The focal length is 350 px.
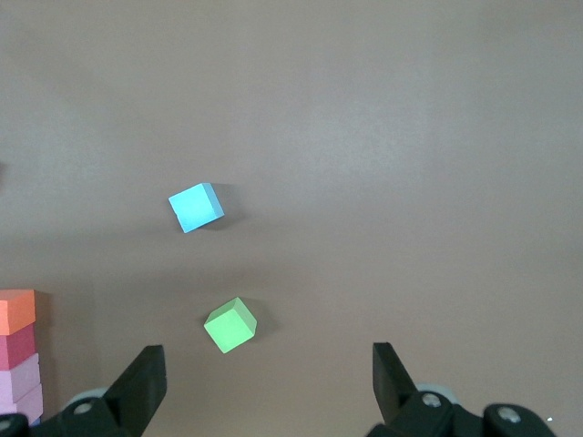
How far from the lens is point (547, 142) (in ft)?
1.971

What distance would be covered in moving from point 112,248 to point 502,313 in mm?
710

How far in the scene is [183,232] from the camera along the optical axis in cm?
61.7

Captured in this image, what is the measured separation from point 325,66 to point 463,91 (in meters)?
0.236

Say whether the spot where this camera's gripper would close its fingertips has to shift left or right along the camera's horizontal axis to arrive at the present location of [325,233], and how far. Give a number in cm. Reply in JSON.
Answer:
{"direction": "right", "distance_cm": 6.7}

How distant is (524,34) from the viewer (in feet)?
1.904

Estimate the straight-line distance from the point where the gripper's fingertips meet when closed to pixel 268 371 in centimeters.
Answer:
53.4

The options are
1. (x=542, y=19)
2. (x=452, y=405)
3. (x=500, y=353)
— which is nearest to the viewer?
(x=452, y=405)

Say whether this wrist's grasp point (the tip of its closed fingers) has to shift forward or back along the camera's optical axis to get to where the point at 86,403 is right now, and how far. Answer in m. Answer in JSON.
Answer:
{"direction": "back", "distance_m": 0.060}

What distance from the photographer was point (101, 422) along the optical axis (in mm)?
96

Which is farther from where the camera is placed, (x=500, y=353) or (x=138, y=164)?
(x=500, y=353)

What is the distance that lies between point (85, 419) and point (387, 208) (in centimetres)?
56.7

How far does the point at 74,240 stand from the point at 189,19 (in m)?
0.428

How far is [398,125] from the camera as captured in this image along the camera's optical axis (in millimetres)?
598

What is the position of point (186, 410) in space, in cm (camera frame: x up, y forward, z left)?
(-35.8, 65.7, 20.2)

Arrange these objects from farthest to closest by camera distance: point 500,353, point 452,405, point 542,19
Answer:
point 500,353
point 542,19
point 452,405

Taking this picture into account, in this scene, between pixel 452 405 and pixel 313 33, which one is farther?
pixel 313 33

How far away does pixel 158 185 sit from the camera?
607mm

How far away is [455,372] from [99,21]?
0.875 m

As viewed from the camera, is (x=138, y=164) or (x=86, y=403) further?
(x=138, y=164)

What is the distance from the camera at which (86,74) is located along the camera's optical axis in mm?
586

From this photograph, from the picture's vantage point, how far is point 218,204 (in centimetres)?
59.0

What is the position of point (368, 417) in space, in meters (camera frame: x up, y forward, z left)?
(-0.373, 0.660, -0.141)

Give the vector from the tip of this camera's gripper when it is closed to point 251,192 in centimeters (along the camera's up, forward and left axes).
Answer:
(10.7, 44.6, 6.1)

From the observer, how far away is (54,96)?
590 mm

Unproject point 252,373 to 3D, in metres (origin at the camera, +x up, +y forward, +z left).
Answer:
(-0.284, 0.649, 0.076)

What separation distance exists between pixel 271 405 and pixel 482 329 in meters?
0.414
